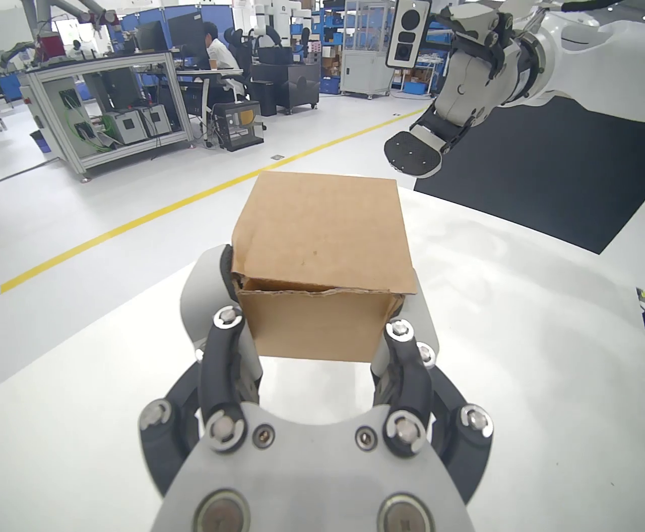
Can you tell how far the spot at 457,456 is from the camera? -> 0.06 metres.
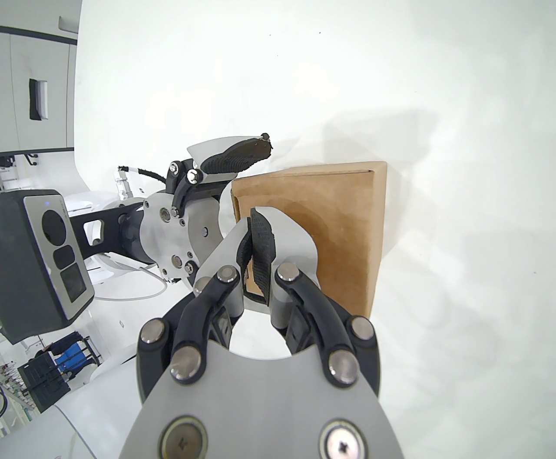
Can you tell how far the spot at 308,121 is from the camera? -> 0.17 metres.
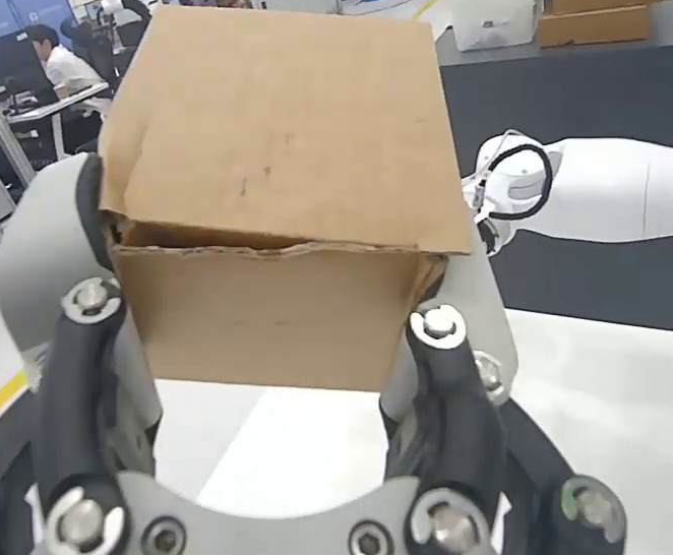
Can you tell how far the spot at 484,508 is from the camera? -> 0.07 metres.
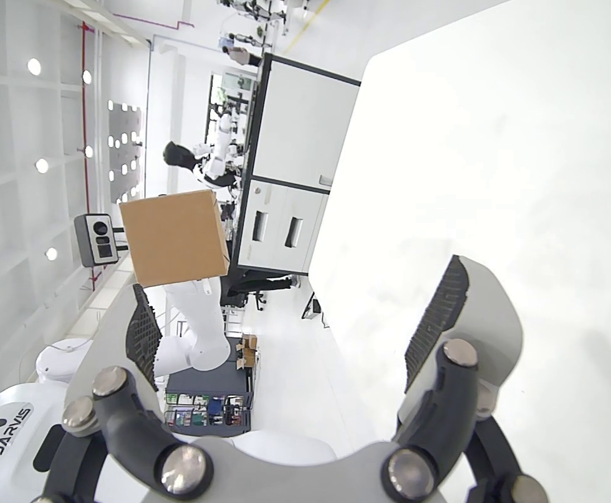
Can you tell how far the spot at 531,320 is from the camera? -> 0.25 metres.
